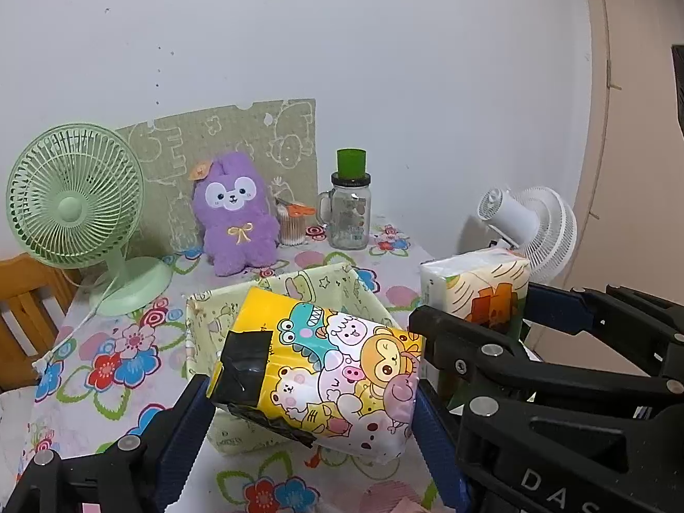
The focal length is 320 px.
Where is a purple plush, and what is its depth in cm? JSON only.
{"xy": [228, 200], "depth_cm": 51.9}
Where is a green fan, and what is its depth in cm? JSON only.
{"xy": [76, 186], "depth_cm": 31.0}
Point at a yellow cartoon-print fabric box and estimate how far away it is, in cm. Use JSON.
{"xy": [324, 376], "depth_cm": 10.8}
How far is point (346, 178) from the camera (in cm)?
53.2
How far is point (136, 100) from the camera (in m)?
0.441
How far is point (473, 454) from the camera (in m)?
0.059
